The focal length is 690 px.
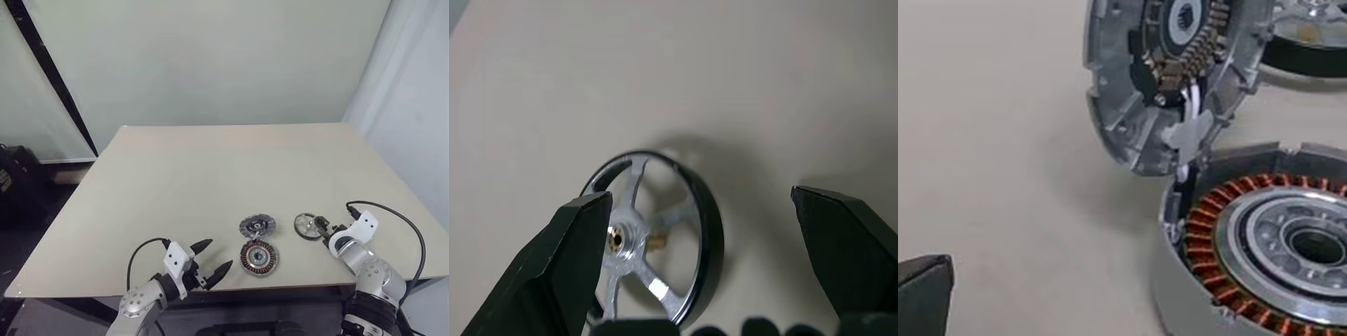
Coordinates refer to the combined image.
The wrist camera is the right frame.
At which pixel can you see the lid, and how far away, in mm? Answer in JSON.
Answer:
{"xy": [1179, 97], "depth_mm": 200}

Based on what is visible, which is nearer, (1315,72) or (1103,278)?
(1103,278)

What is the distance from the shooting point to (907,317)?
83mm

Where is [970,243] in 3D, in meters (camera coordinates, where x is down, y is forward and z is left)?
(0.023, 0.203, 0.046)

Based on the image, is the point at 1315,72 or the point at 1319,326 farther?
the point at 1315,72

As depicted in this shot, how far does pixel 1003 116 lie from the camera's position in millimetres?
262

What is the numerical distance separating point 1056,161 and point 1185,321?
0.293ft

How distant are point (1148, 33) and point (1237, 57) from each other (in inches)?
1.62

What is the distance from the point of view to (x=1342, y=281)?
0.18m

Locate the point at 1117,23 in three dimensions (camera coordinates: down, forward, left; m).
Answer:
(-0.035, 0.167, 0.001)

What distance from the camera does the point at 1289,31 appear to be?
330 millimetres

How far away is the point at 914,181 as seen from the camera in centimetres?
22.3

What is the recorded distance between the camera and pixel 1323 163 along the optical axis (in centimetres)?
22.1

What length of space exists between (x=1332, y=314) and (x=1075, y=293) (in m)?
0.07

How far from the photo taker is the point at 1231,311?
6.47 inches

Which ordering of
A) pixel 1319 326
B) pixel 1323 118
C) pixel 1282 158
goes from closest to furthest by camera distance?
pixel 1319 326 → pixel 1282 158 → pixel 1323 118

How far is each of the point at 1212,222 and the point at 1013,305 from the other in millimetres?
61

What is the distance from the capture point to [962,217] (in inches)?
8.36
